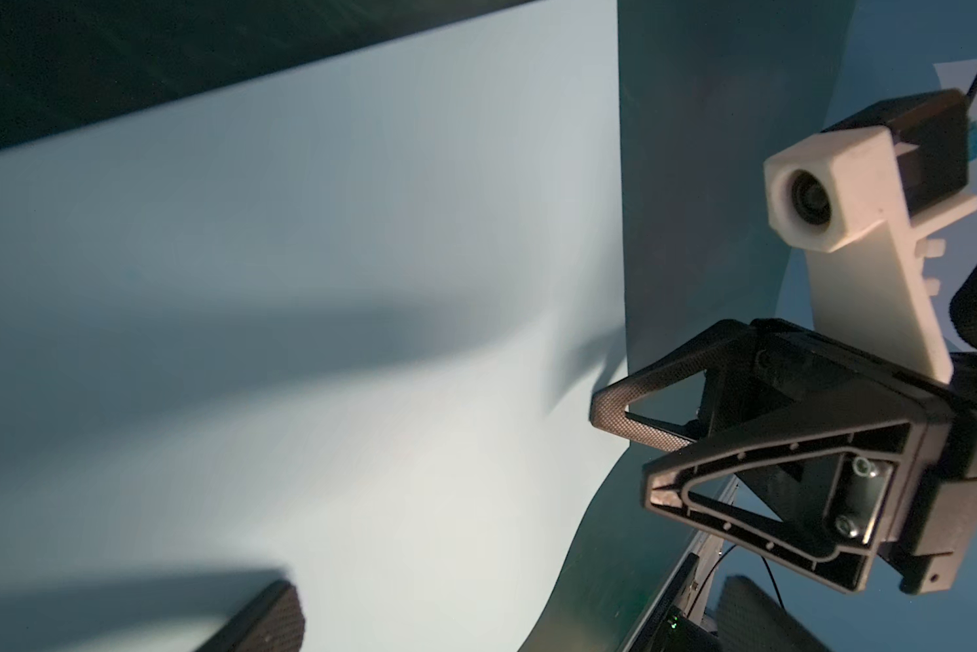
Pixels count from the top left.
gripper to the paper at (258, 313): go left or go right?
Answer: left
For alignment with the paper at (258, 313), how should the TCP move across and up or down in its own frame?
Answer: left: 4.4 cm / up: 5.5 cm
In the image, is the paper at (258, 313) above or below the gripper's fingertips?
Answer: above
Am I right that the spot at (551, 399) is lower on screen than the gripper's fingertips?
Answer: no
